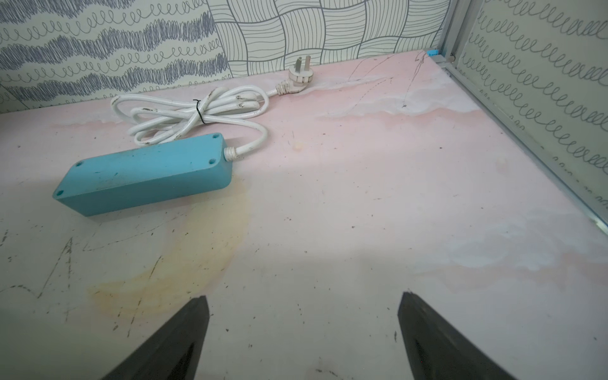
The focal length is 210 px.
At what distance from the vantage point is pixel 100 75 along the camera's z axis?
38.4 cm

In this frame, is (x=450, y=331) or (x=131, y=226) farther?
(x=131, y=226)

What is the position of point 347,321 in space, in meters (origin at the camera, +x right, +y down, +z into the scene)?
(0.030, 0.083, 0.140)

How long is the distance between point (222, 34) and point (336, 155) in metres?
0.289

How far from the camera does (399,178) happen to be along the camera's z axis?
0.668ft

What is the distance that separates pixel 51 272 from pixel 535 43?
0.558m

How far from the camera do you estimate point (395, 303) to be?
143mm

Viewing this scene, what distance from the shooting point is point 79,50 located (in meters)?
0.353

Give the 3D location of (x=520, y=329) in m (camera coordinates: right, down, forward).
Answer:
(0.132, 0.081, 0.128)

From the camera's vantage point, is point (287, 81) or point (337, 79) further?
point (337, 79)

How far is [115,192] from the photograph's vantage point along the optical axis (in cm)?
19.9

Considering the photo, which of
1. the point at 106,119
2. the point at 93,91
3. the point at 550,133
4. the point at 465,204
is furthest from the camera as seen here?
the point at 93,91

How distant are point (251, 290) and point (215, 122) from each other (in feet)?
0.705

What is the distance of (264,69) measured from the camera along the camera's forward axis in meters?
0.396

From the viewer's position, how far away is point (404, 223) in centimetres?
17.6

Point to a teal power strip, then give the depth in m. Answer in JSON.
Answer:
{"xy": [145, 174], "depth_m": 0.200}

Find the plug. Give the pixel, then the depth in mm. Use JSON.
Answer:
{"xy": [300, 76], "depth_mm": 289}

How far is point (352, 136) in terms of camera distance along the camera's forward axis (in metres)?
0.246

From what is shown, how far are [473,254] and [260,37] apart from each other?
0.397m
